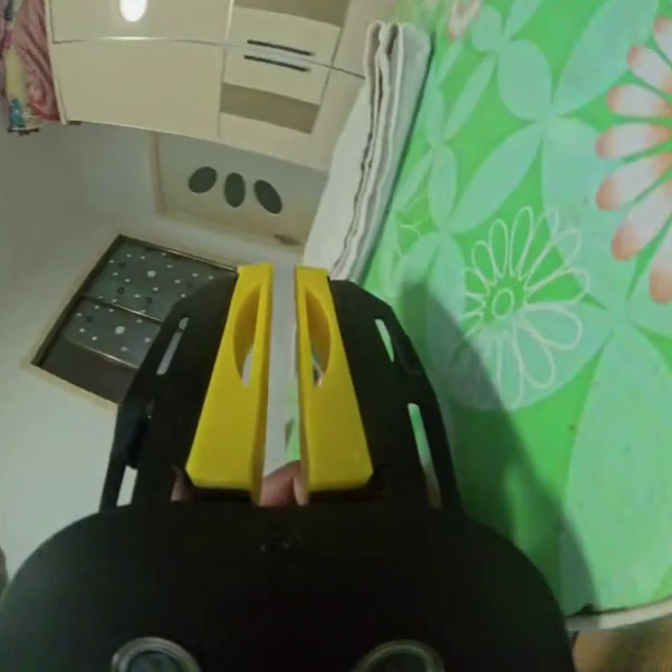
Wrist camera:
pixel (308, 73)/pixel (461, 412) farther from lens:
pixel (308, 73)
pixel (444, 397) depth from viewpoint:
7.6 inches
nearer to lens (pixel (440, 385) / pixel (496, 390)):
pixel (496, 390)
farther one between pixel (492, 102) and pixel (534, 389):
pixel (492, 102)
